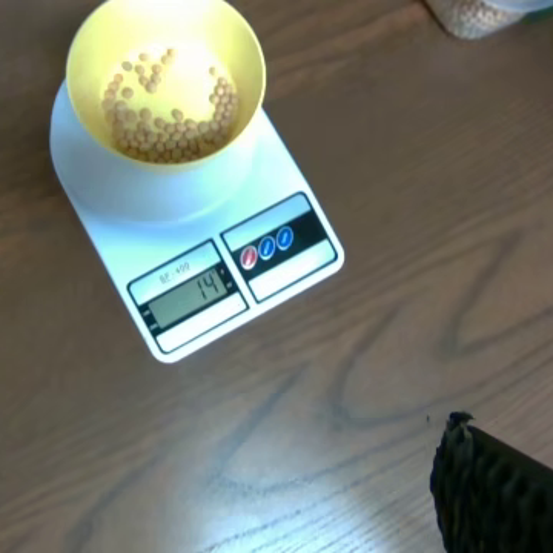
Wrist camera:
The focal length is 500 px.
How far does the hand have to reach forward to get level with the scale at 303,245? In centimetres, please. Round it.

25 cm

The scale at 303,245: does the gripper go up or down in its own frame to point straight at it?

Down

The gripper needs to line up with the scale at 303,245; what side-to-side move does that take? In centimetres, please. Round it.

Right by 7 cm

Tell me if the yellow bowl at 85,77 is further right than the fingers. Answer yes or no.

No

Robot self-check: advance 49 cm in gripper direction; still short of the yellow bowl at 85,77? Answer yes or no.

No

